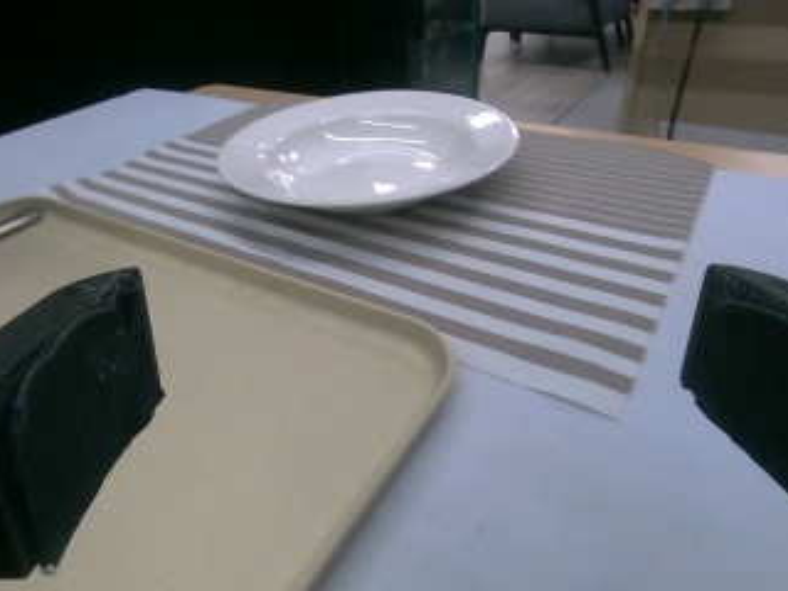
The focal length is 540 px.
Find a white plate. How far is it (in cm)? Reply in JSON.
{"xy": [360, 153], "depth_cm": 43.2}
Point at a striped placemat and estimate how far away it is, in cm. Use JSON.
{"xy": [528, 262], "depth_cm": 30.7}
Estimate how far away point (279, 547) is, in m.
0.179
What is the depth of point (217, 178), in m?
0.436
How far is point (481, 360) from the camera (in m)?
0.246
